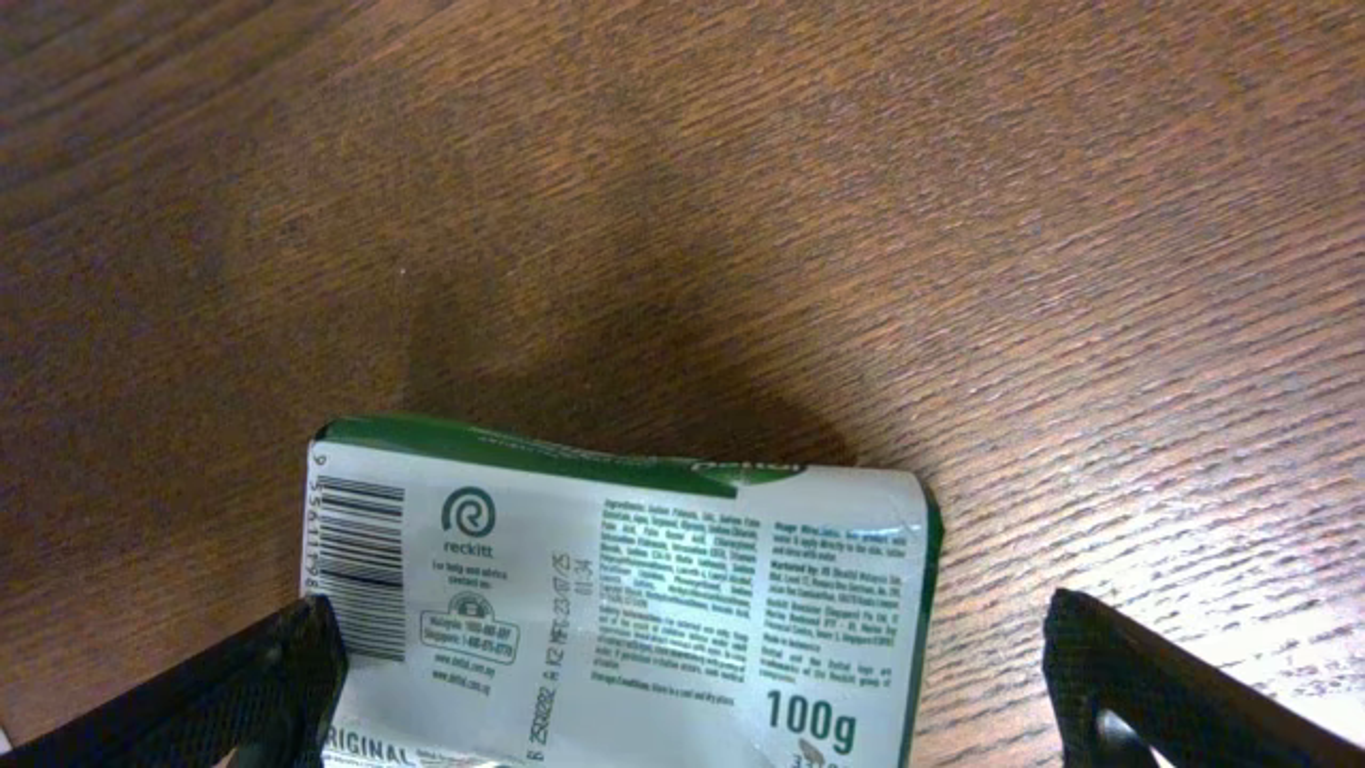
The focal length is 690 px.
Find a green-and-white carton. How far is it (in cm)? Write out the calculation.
Pixel: (613, 609)
Edges: (303, 590), (930, 596)
Span in pixels = sqrt((930 - 303)^2 + (596 - 590)^2) = 627 px
Real span: about 8.2 cm
Depth = focal length * real span / span in pixels = 690 * 8.2 / 627 = 9.0 cm
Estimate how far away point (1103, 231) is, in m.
0.109
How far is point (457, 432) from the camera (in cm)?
9.6
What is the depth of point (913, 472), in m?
0.115
